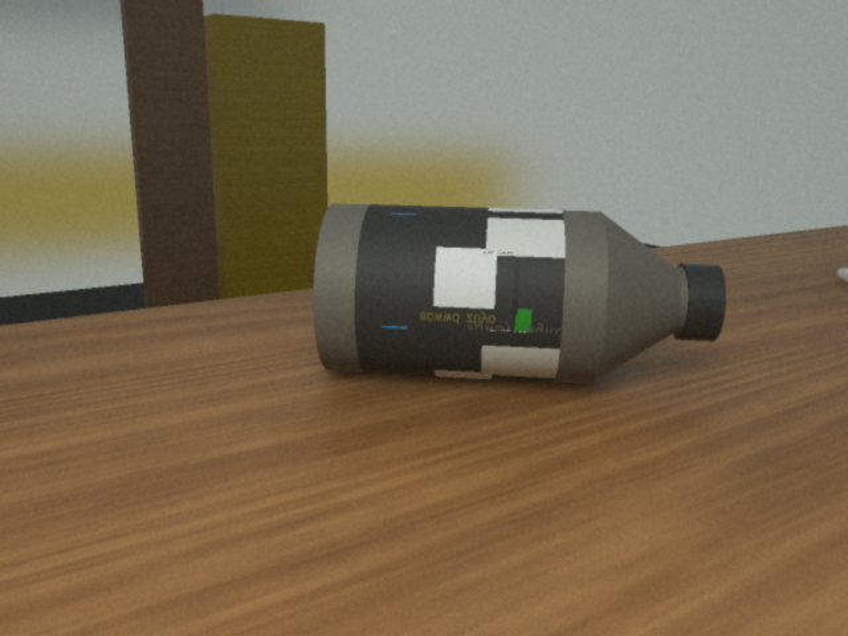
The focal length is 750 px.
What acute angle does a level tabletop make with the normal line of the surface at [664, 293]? about 18°
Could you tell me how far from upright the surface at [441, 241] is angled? about 46°
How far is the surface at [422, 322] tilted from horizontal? about 84°
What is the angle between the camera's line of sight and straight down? about 75°
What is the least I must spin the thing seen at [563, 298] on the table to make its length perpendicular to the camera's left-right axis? about 85°
